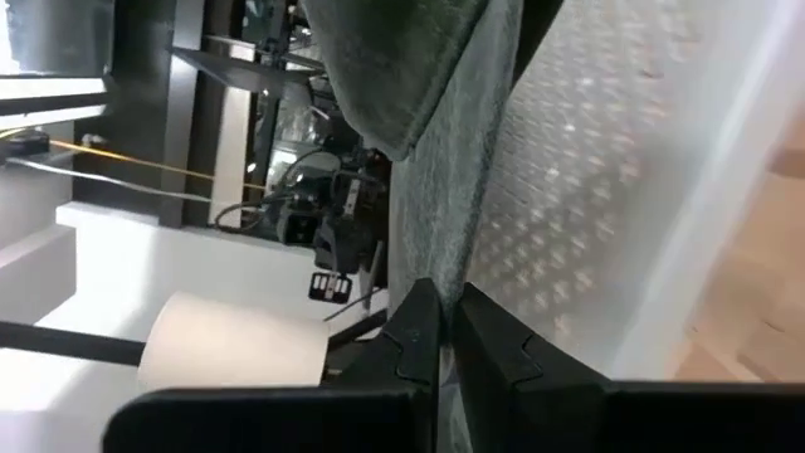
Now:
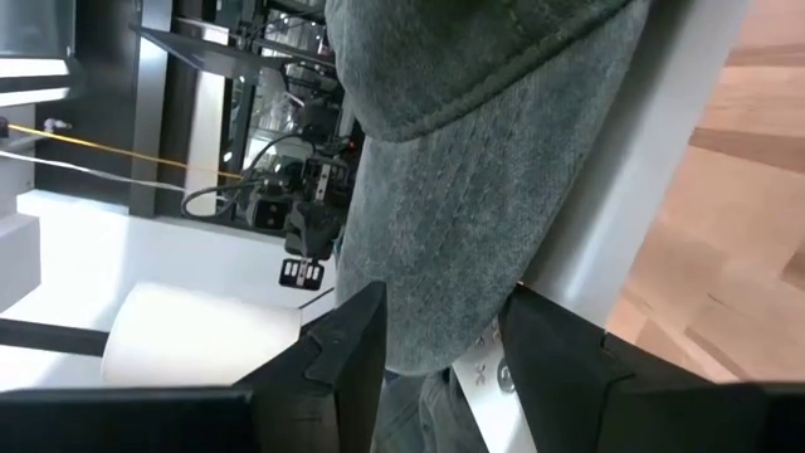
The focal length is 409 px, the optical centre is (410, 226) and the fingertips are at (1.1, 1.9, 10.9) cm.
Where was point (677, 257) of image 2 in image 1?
[733, 282]
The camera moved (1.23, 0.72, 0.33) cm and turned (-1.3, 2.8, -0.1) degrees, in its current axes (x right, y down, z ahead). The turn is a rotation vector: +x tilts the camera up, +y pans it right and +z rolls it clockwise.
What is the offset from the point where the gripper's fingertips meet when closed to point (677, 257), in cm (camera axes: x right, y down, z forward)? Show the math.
Match in image 1: (733, 282)
Lens distortion: small, but the parallax is too slight for a reliable depth
Depth by eye ≈ 22.6 cm
Right of the camera = (x - centre x) × depth / focal length = (677 - 410) × 22.6 / 409 = 14.8 cm
Down from the camera = (y - centre y) × depth / focal length = (257 - 226) × 22.6 / 409 = 1.7 cm
Offset = (right, down, depth) - fingertips = (14.8, 1.7, 22.6) - (1.1, 1.9, 10.9) = (13.7, -0.2, 11.7) cm
Would the fingertips close on that exact spot? no
